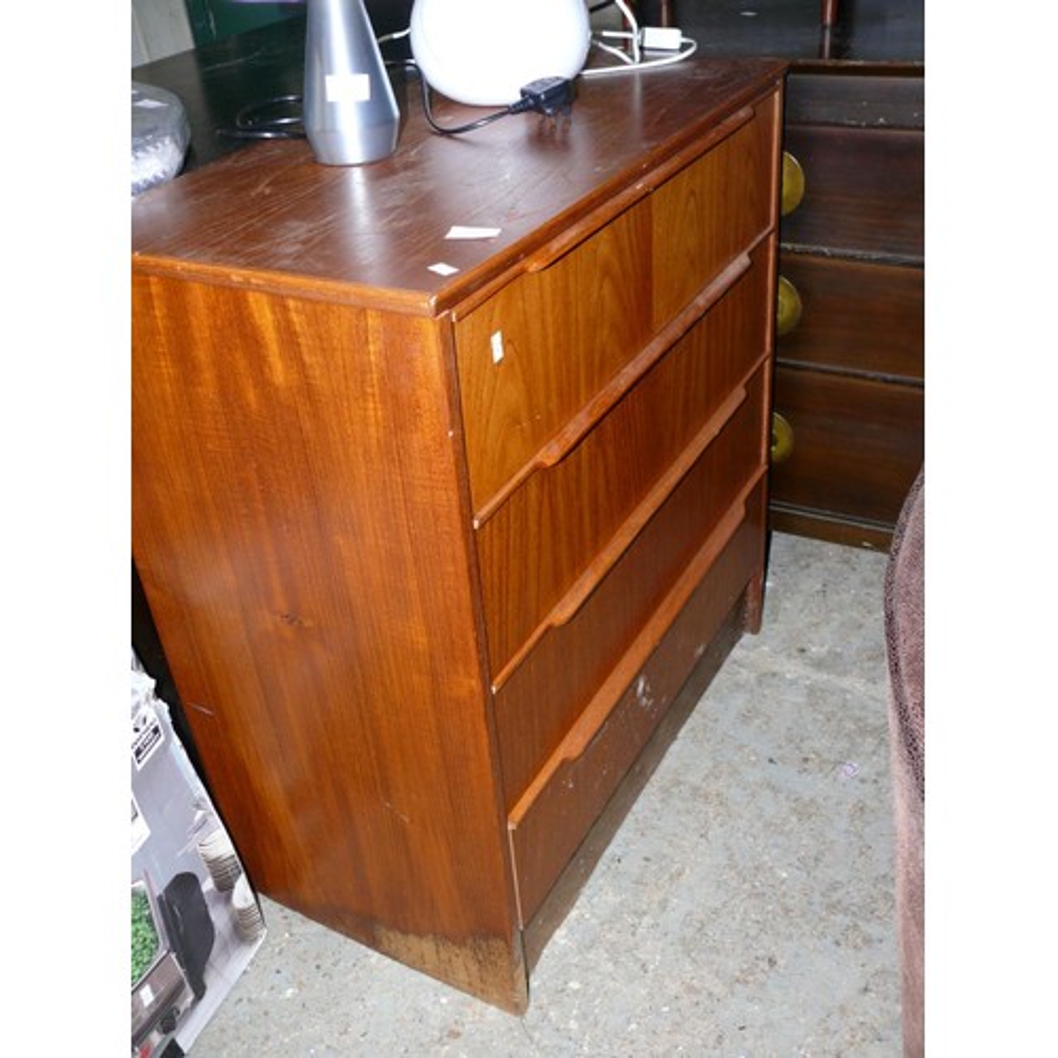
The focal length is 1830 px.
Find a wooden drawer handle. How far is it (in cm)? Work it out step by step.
Location: (629, 532)
Edges: (494, 688), (760, 362)
Span in the image = √((760 − 494)² + (688 − 362)²) = 421 px
True span ≈ 38.0 cm
Depth = focal length × true span / span in the image = 1830 × 38.0 / 421 = 165.2 cm
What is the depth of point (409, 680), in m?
1.500
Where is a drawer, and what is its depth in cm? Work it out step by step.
Location: (625, 599)
Edges: (502, 773), (764, 367)
Span in the image = √((764 − 502)² + (773 − 367)²) = 483 px
True span ≈ 45.1 cm
Depth = focal length × true span / span in the image = 1830 × 45.1 / 483 = 170.9 cm
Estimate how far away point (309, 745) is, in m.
1.610
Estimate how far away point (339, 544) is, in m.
1.451
